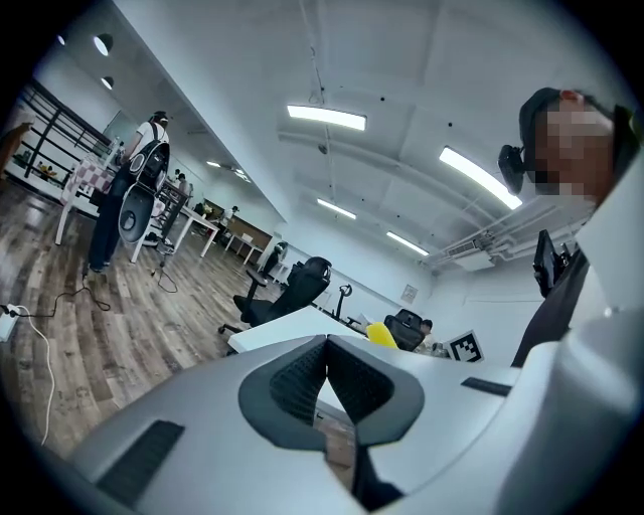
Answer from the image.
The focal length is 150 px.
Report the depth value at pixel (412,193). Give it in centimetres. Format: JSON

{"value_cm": 286.1}

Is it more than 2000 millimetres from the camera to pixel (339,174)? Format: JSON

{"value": true}

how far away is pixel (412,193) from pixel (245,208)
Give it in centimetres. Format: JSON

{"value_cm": 541.6}

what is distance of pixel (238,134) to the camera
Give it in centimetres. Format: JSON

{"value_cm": 232.2}

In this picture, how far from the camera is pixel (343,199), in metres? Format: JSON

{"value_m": 4.263}

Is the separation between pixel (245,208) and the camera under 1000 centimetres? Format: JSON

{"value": true}

